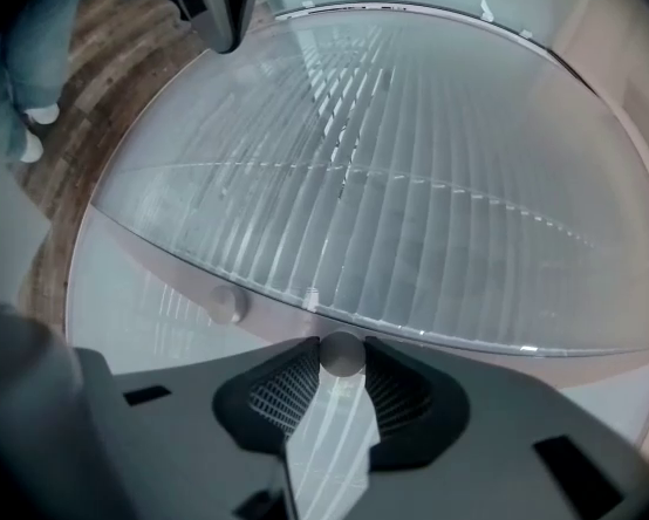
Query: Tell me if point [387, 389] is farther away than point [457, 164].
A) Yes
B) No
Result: B) No
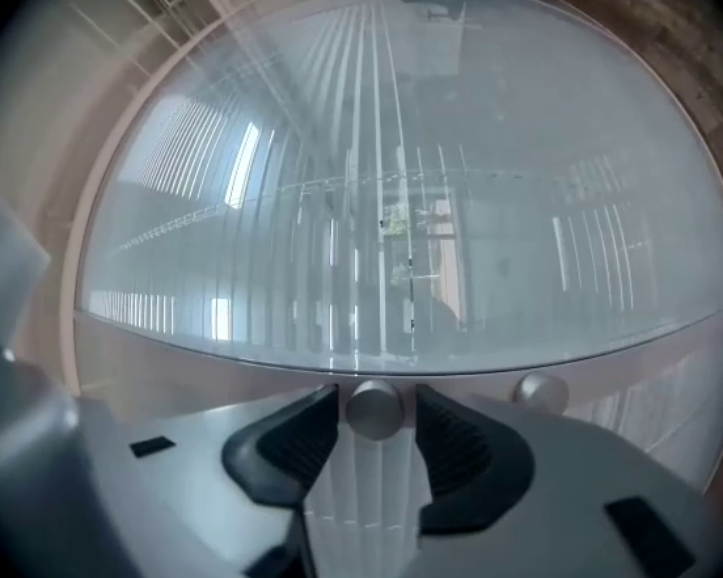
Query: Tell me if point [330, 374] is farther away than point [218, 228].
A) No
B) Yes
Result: A) No
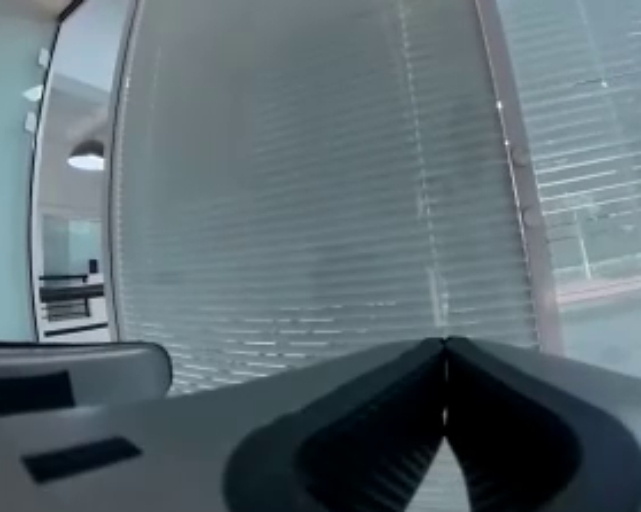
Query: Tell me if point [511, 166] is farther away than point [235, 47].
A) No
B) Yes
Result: A) No
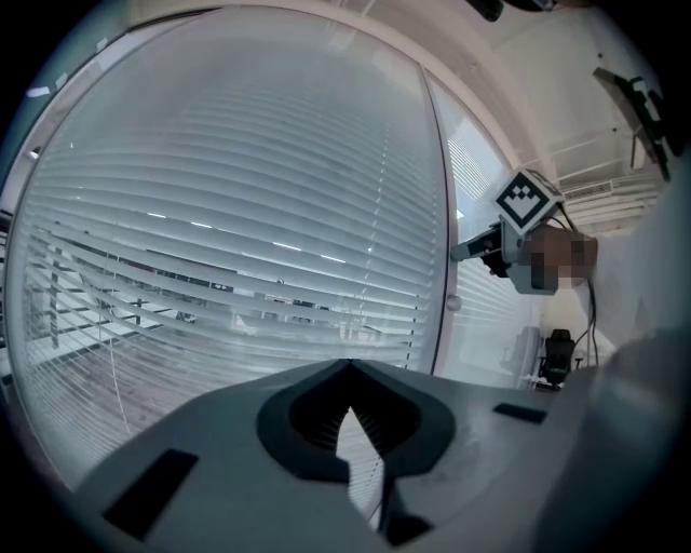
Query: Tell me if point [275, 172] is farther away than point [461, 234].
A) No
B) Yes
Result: A) No
